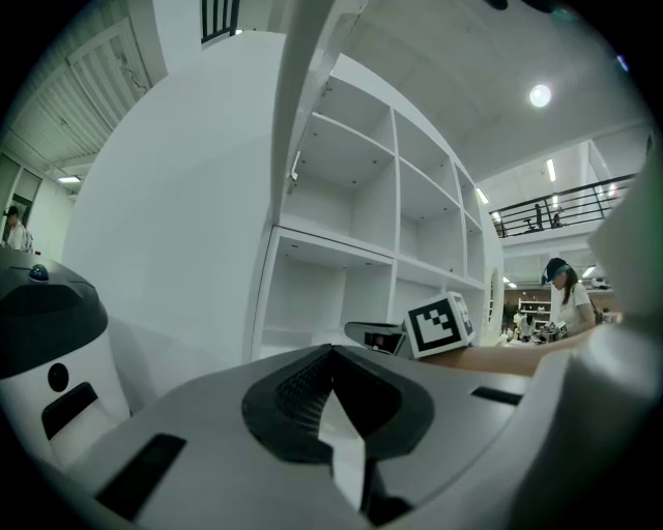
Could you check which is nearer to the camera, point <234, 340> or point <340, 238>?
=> point <340, 238>
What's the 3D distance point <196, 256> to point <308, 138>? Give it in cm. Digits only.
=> 51.0
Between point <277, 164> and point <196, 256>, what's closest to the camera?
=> point <277, 164>
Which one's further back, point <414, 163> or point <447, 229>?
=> point <414, 163>
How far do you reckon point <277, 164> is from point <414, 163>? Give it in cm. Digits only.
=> 90.2
